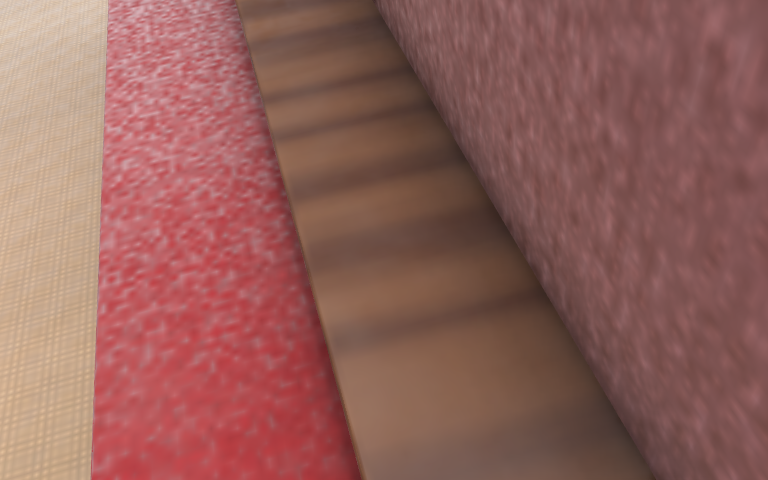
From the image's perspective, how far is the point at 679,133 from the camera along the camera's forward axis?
6.12 inches

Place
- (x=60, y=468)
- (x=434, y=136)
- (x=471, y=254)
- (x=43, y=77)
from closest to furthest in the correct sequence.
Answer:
(x=471, y=254), (x=434, y=136), (x=60, y=468), (x=43, y=77)

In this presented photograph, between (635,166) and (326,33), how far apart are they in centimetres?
30.5

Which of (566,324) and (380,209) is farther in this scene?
(380,209)

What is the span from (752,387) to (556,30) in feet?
0.368

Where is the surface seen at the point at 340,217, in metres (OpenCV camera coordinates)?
(-0.020, -0.011, 0.319)

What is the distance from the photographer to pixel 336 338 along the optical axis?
27.0 centimetres

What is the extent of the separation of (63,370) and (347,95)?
436 millimetres

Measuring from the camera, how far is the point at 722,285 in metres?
0.154

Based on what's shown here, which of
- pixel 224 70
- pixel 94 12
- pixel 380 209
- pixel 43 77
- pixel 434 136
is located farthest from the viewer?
pixel 94 12

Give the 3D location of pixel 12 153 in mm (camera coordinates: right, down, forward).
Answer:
(-496, -115, 908)

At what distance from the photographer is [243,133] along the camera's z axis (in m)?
0.408

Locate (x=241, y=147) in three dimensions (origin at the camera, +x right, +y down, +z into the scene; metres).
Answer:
(-0.083, -0.054, 0.398)

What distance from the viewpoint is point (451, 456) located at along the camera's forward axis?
0.231 meters

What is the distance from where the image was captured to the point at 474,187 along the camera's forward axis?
0.324 metres

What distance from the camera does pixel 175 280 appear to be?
328 millimetres

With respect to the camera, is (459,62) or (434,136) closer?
(459,62)

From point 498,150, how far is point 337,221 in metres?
0.082

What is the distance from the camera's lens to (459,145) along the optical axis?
0.343 meters

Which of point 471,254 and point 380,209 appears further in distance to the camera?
point 380,209

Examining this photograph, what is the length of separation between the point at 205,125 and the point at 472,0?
20.9cm

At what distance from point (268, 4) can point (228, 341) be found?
0.277 m

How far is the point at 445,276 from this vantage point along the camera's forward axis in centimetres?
28.7
